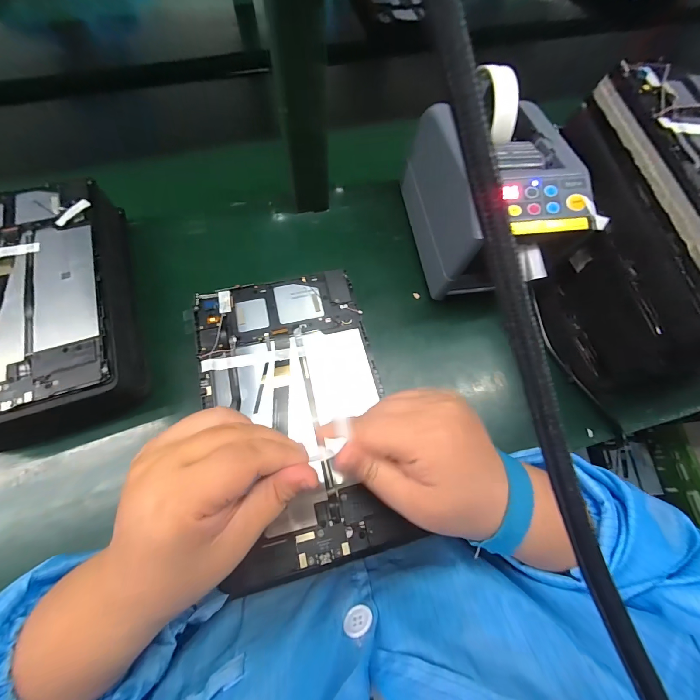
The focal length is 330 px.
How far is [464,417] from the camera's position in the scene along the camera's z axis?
178mm

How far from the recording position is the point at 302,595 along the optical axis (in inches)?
9.73

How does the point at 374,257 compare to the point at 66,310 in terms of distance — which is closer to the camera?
the point at 66,310

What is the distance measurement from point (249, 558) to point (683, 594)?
0.872 feet

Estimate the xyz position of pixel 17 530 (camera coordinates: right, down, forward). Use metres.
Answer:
(-0.277, 0.150, 0.274)

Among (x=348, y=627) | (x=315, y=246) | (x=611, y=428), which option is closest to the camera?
(x=348, y=627)

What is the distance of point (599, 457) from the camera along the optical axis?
0.877m

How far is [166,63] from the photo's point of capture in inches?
42.12

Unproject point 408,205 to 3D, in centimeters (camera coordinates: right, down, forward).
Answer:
(7.3, -18.0, 41.0)

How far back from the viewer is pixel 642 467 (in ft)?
2.861

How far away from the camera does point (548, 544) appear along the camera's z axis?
0.252m

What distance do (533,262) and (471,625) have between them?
26.7 cm

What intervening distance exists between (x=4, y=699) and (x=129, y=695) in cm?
5.3

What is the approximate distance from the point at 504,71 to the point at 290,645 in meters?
0.466

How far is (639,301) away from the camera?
0.267m

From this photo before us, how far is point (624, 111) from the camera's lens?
0.910 ft

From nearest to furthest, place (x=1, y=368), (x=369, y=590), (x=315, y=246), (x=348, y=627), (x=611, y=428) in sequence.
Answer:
(x=348, y=627) < (x=369, y=590) < (x=1, y=368) < (x=611, y=428) < (x=315, y=246)

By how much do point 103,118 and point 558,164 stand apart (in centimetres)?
147.9

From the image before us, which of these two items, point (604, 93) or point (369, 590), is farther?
point (604, 93)

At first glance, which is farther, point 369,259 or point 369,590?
point 369,259

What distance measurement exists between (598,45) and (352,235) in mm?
984

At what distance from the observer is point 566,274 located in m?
0.349

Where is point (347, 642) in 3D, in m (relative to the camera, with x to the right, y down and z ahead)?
(-0.002, 0.178, 0.200)
